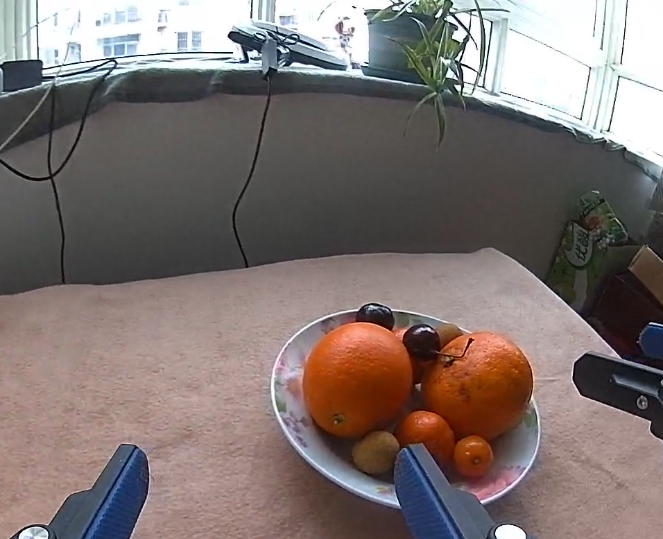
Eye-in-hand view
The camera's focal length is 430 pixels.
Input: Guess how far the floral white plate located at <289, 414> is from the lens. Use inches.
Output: 9.2 in
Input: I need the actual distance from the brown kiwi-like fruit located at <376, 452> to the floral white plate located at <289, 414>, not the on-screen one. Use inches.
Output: 2.2 in
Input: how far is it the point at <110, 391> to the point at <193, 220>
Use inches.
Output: 11.9 in
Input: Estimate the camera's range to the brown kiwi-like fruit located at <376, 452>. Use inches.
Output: 8.3 in
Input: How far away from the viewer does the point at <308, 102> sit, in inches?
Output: 20.4 in
